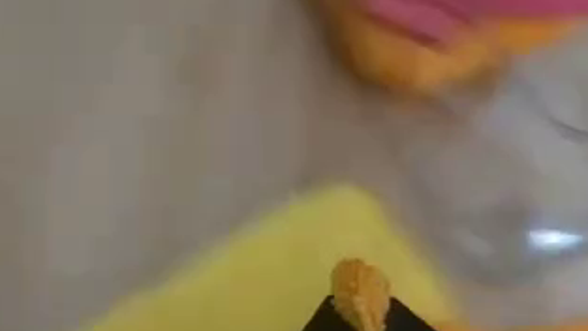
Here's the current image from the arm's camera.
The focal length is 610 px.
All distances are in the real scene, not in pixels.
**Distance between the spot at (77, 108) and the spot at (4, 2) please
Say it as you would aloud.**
five centimetres

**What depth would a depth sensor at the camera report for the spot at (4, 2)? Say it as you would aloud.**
twenty-five centimetres

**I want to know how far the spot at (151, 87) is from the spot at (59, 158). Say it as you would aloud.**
five centimetres

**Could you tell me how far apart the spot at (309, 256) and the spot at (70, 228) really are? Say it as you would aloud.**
nine centimetres

